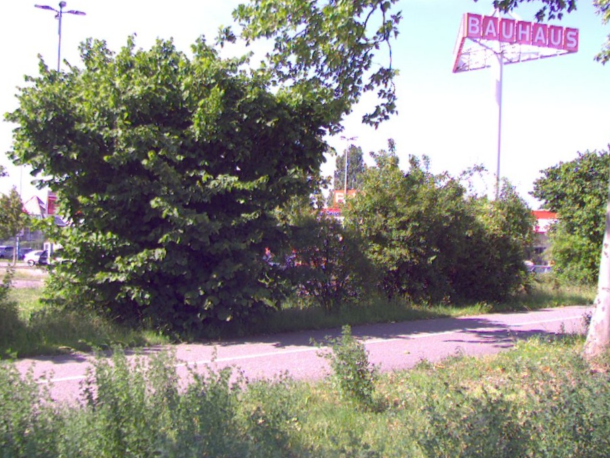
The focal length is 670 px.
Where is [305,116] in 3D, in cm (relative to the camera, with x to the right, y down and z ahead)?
(-2, -203, 1274)

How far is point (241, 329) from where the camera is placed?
11.2 metres

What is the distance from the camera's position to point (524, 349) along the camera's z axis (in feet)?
31.7

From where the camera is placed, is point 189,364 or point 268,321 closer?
point 189,364

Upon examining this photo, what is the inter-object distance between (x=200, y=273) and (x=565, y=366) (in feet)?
18.7

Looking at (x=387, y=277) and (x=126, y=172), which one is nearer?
(x=126, y=172)

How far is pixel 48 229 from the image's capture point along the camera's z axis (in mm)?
11392

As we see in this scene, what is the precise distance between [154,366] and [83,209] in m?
3.42

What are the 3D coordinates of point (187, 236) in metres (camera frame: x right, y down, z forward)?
(-1.87, 0.11, 10.46)

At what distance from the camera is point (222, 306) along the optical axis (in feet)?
36.3

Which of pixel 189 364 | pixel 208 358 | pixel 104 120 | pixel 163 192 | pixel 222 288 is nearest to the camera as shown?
pixel 189 364

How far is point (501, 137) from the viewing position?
2329 inches

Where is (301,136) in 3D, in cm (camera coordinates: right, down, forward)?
(-8, -164, 1248)

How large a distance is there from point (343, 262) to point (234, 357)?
21.9 ft

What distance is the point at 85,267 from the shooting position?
35.2 feet

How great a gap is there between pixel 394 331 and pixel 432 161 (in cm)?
775

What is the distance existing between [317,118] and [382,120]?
1600mm

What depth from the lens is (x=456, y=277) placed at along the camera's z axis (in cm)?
1985

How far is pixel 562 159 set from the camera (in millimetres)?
31251

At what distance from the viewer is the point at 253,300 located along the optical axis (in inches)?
484

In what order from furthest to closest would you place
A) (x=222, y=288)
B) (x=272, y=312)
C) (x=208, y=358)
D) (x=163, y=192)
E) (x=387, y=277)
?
1. (x=387, y=277)
2. (x=272, y=312)
3. (x=222, y=288)
4. (x=163, y=192)
5. (x=208, y=358)

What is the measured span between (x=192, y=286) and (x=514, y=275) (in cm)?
1170
